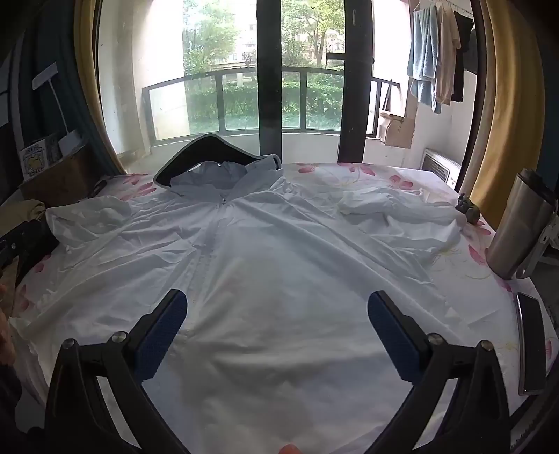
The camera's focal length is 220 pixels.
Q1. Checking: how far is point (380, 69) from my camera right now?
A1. 58.6in

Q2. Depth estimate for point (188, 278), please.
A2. 9.6in

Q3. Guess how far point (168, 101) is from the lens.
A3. 21.3in

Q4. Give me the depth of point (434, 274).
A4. 9.0in

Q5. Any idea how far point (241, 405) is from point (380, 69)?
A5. 95.8in

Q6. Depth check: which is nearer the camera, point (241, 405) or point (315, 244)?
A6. Point (241, 405)

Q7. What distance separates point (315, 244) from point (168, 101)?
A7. 25.8in

